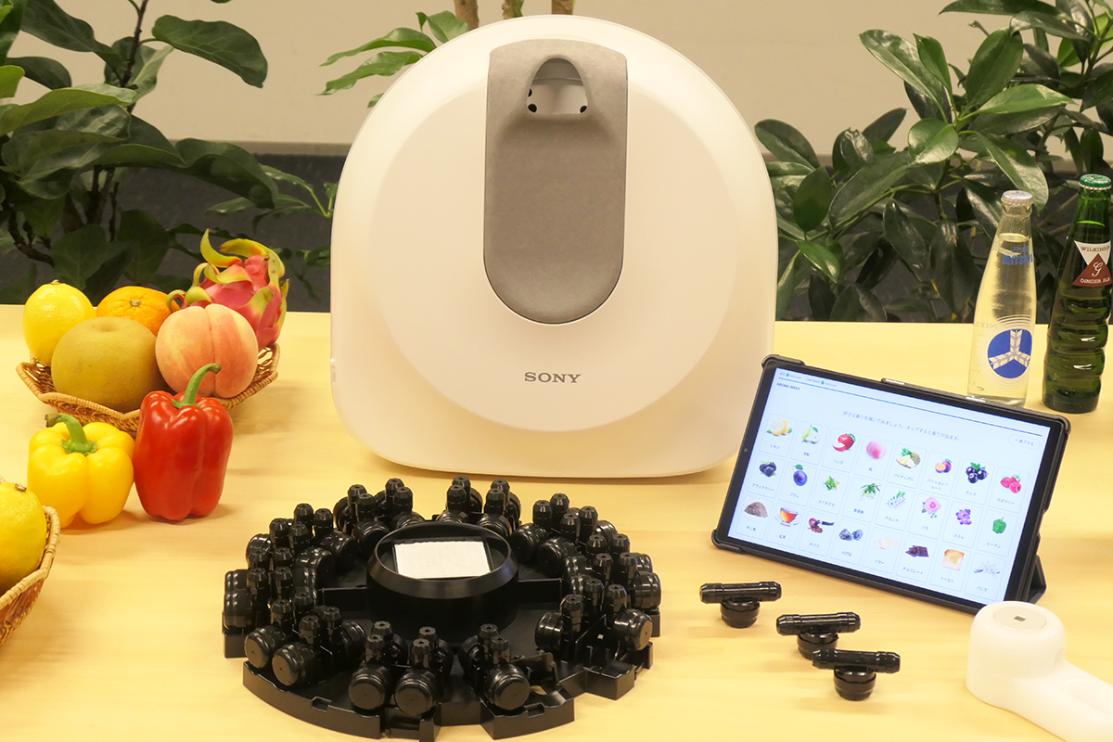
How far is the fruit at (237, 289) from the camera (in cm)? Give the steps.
Edges: (171, 291), (279, 334)
Real size ≈ 11.0 cm
Apparent size = √((279 - 171)² + (334 - 291)²) = 116 px
Focal length ≈ 1920 px
Distance = focal length × real size / apparent size = 1920 × 11.0 / 116 = 182.1 cm
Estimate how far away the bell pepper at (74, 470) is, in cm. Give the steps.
Edges: (63, 413), (63, 527)
Real size ≈ 9.1 cm
Apparent size = 527 - 413 = 114 px
Distance = focal length × real size / apparent size = 1920 × 9.1 / 114 = 153.3 cm
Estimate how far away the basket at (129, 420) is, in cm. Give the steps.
Edges: (18, 375), (280, 357)
Real size ≈ 23.7 cm
Apparent size = √((280 - 18)² + (375 - 357)²) = 263 px
Distance = focal length × real size / apparent size = 1920 × 23.7 / 263 = 173.0 cm
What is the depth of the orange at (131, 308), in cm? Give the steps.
Edges: (105, 296), (167, 316)
Real size ≈ 6.1 cm
Apparent size = √((167 - 105)² + (316 - 296)²) = 65 px
Distance = focal length × real size / apparent size = 1920 × 6.1 / 65 = 180.2 cm
